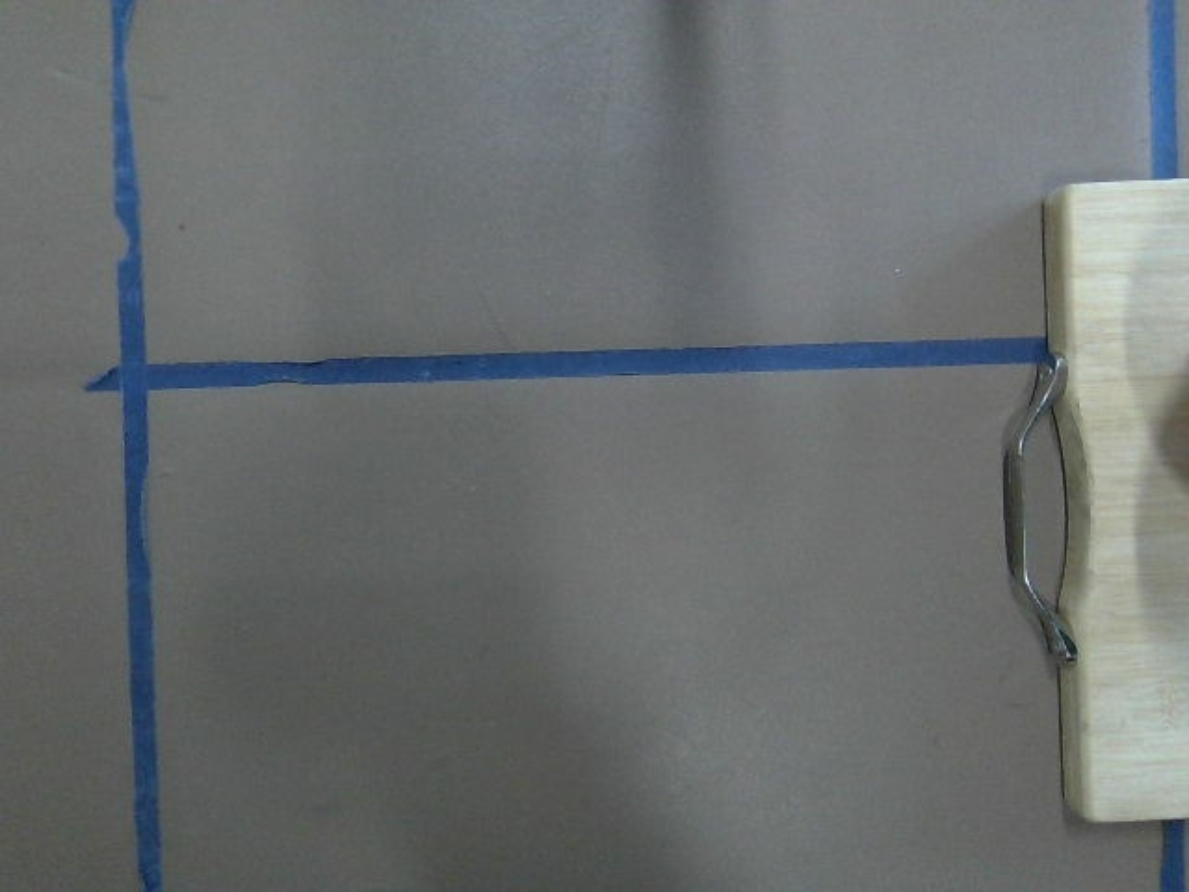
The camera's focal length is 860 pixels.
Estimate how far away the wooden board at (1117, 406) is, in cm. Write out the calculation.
Actual size ≈ 23.8 cm
Opposite edges: (1117, 183), (1117, 820)
Apparent size = 820 − 183 = 637 px
Distance = focal length × actual size ÷ apparent size = 860 × 23.8 ÷ 637 = 32.1 cm
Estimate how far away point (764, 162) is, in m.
0.332
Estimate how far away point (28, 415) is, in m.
0.335
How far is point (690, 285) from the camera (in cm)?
33.3
